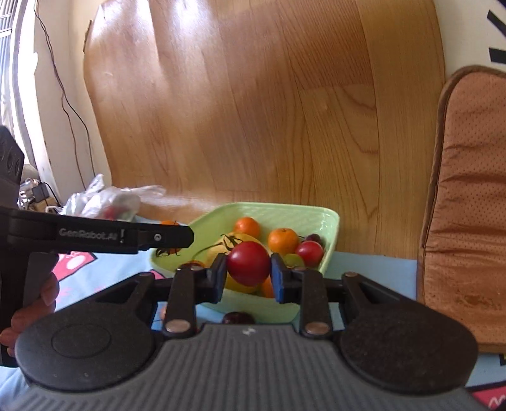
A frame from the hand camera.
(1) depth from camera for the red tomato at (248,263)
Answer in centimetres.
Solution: roughly 12.8 cm
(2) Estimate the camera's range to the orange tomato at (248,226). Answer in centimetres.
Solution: roughly 29.2 cm
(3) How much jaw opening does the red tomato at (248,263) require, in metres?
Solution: roughly 0.026 m
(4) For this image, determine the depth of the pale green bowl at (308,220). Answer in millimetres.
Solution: roughly 280 mm
